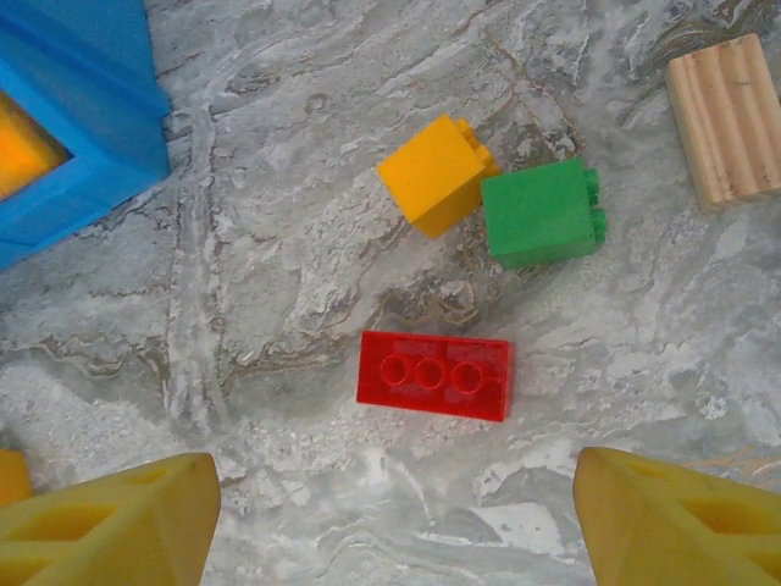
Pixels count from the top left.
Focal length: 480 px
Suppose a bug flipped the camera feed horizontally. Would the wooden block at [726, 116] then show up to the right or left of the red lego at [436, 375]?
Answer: left
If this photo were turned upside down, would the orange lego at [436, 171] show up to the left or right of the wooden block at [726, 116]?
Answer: right
